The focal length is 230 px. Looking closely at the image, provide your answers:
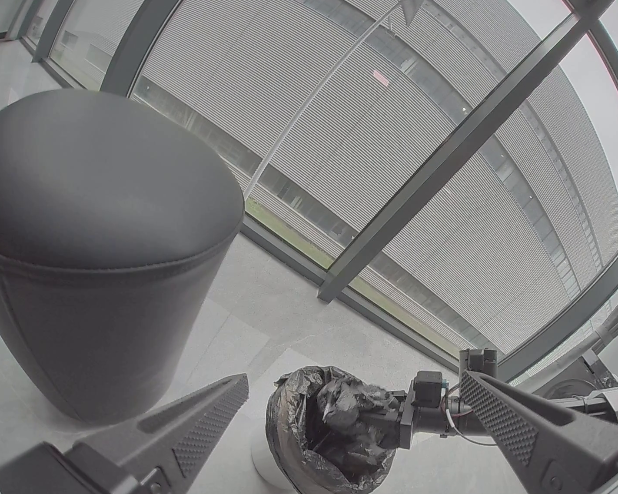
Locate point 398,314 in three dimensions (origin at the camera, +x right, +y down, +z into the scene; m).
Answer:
(0.469, 0.359, 1.099)

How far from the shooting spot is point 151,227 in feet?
0.50

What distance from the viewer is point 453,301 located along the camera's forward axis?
1.01m

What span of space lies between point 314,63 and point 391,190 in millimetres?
602

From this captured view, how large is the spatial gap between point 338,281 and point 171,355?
0.75 metres

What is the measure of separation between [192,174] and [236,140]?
0.81 meters

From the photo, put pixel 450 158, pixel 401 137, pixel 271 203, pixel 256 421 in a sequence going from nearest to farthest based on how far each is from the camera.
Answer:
pixel 256 421 < pixel 450 158 < pixel 401 137 < pixel 271 203

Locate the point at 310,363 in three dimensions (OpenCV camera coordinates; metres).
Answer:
(-0.003, 0.384, 0.694)

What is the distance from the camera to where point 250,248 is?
3.174 feet

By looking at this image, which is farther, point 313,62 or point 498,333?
point 498,333

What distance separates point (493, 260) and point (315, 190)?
0.93 m

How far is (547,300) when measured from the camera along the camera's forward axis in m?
0.90

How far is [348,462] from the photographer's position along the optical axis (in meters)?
0.31

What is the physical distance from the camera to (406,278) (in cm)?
100.6

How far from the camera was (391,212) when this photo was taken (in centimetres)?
82.0

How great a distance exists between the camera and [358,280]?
1054 mm

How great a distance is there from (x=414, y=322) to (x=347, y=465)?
0.95 metres

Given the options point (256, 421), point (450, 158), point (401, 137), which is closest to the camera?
point (256, 421)

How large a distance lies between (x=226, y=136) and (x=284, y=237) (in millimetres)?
515

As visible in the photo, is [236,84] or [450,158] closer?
[450,158]

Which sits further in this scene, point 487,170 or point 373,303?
point 373,303

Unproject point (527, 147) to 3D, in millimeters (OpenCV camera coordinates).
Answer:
(908, -464, 641)

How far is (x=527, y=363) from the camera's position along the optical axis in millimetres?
967
